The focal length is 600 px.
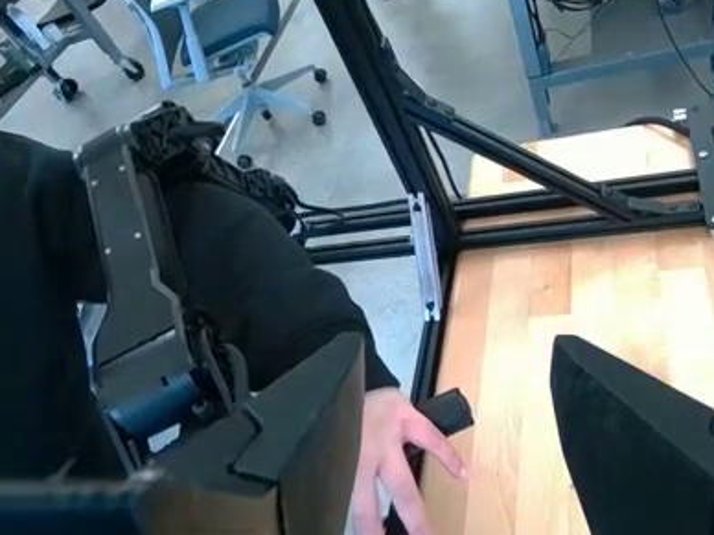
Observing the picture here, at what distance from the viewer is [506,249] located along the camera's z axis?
2.407 feet

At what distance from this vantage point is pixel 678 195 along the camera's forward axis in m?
0.66

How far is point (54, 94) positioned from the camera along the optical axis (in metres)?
4.20

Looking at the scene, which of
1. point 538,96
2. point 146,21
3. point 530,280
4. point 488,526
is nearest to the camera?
point 488,526

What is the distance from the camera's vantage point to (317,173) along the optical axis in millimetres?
2541

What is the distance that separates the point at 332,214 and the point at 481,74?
1.85 meters

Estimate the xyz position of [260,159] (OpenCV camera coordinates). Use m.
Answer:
(-0.440, -0.504, 2.811)

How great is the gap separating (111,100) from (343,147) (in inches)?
83.87

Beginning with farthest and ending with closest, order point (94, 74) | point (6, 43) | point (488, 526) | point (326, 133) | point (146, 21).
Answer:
point (94, 74), point (6, 43), point (326, 133), point (146, 21), point (488, 526)

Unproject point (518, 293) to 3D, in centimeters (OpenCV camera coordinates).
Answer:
(18.8, 3.0, 68.4)

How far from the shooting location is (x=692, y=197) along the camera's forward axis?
653 millimetres

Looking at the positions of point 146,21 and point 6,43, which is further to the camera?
point 6,43

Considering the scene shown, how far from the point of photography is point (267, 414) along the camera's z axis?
0.07 metres

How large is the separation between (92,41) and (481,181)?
3.98 metres

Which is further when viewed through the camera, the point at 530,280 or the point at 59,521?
the point at 530,280

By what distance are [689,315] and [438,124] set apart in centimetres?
32.2

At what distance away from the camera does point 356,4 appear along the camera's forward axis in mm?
546

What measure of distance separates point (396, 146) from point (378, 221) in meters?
0.20

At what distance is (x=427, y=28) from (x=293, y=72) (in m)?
0.71

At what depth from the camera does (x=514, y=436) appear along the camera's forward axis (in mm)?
577

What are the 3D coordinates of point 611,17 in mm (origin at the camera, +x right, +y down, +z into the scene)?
(882, -866, 1977)

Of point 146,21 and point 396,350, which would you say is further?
point 146,21

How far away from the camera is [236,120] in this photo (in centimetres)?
298.7
